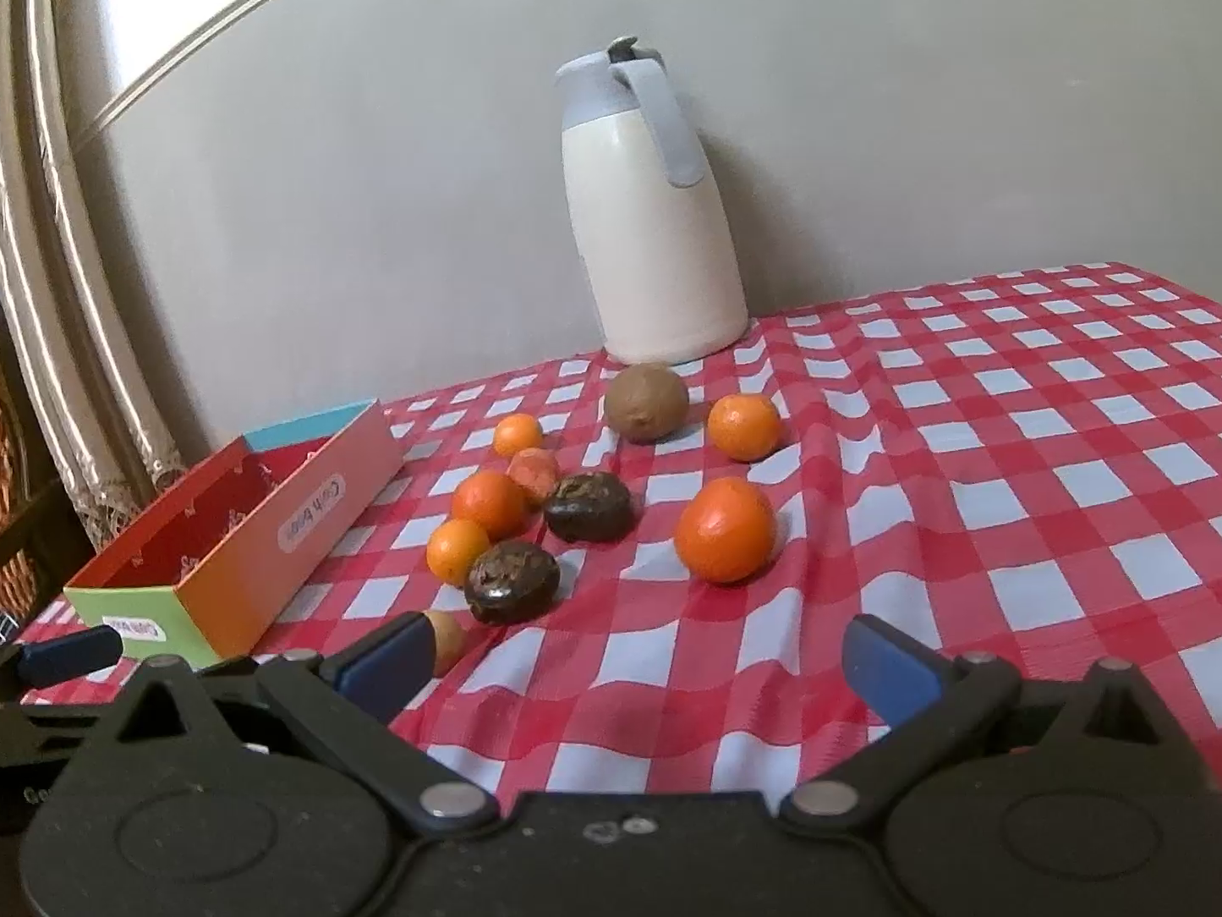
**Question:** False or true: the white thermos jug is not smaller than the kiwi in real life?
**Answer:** True

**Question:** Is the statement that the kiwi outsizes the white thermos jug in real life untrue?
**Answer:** Yes

